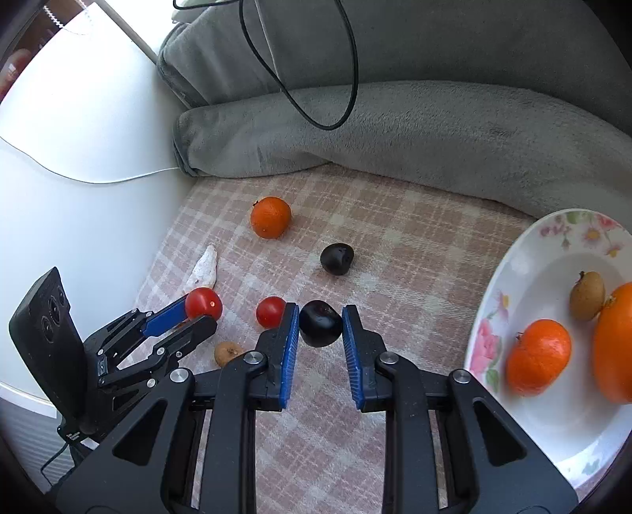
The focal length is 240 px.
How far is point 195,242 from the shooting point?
27.5 centimetres

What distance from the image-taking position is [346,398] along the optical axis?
0.135m

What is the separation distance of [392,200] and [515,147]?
10.6 centimetres

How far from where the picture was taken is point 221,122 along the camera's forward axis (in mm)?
262

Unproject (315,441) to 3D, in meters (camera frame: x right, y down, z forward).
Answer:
(-0.001, 0.129, 0.127)

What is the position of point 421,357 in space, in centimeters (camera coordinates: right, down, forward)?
(6.4, 6.5, 12.8)

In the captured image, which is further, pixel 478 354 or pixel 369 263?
pixel 369 263

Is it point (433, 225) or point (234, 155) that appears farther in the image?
point (234, 155)

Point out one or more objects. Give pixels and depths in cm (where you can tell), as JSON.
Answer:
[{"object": "white wall", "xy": [79, 197]}, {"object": "small brown fruit", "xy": [228, 352], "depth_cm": 16.5}, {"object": "dark plum", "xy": [320, 324], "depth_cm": 11.6}, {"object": "flowered plate", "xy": [509, 285], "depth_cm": 9.8}]

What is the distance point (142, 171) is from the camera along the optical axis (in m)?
0.287

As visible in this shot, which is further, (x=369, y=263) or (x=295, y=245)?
(x=295, y=245)

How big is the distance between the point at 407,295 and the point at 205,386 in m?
0.128

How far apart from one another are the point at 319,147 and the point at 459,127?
0.116 metres

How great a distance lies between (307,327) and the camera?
4.63 inches

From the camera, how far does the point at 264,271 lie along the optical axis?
0.207 m

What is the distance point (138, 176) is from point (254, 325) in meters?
0.295

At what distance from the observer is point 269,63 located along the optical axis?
0.594 feet

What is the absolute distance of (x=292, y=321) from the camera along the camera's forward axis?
0.337 feet
